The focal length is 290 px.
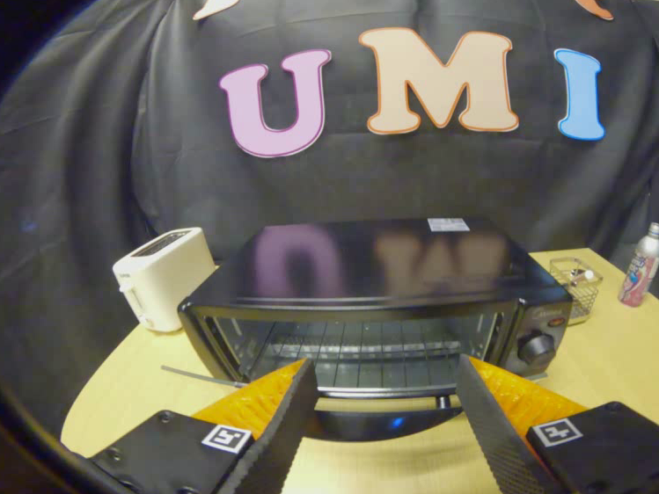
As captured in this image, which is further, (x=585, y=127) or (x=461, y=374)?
(x=585, y=127)

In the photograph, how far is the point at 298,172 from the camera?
66.7 cm

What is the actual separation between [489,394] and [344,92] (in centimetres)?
65.3

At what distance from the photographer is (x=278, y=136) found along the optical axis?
639 millimetres

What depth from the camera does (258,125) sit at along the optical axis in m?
0.639

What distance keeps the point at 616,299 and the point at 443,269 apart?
17.71 inches

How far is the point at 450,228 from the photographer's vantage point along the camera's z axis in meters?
0.314

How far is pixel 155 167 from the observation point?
0.746 m

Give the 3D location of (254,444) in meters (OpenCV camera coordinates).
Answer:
(-0.028, 0.069, 0.067)

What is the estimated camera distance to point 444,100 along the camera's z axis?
19.86 inches

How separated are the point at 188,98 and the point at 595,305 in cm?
110.5

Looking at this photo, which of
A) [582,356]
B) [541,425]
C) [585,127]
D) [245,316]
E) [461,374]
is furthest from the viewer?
[585,127]

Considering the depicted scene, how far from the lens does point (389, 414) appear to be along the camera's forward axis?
0.777 ft

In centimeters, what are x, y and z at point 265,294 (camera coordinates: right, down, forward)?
(-5.2, 4.2, 22.4)

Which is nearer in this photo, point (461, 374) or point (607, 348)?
point (461, 374)

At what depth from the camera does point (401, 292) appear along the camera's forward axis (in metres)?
0.200

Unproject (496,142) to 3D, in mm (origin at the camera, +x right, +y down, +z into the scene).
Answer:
(358, -274, 524)

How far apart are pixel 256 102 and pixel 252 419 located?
72.6 cm

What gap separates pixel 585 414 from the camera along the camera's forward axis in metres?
0.047

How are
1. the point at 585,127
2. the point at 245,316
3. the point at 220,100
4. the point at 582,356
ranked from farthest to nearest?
the point at 220,100, the point at 585,127, the point at 582,356, the point at 245,316

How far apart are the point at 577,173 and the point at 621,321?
1.481 ft

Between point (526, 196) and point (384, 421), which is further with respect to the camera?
point (526, 196)

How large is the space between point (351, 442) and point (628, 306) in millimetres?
533
